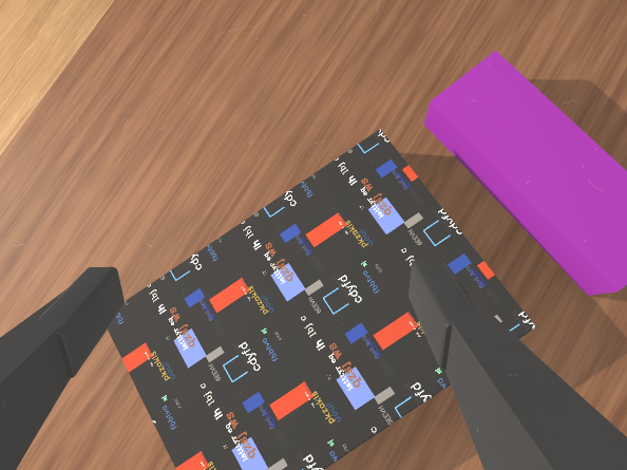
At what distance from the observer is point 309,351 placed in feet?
0.780

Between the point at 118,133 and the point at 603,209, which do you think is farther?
the point at 118,133

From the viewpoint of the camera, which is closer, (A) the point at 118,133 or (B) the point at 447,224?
(B) the point at 447,224

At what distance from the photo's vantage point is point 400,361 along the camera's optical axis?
0.757ft

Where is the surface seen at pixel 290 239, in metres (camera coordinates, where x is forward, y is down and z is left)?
(0.252, 0.003, 0.014)

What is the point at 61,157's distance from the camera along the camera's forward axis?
1.039 ft

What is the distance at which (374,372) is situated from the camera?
0.231 meters

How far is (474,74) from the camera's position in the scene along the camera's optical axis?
25.6 cm

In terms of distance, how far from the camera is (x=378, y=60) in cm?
29.9

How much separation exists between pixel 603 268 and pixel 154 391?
0.836ft

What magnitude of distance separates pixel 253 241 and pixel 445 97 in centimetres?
14.4

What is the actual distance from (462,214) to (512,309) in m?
0.068

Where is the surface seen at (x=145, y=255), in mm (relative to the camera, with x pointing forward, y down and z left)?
(293, 14, 117)

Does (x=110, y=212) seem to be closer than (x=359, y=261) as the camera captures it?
No

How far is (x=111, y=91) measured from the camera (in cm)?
32.3

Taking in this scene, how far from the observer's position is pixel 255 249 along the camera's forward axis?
0.831 ft

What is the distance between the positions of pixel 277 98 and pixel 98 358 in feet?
0.711
